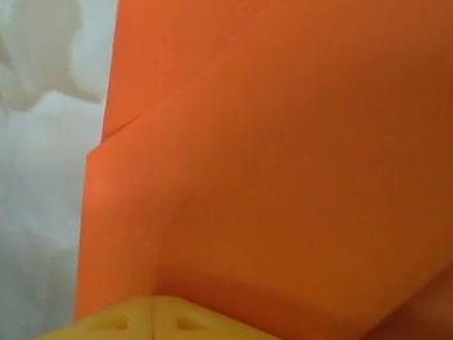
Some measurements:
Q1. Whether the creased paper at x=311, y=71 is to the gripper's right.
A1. yes

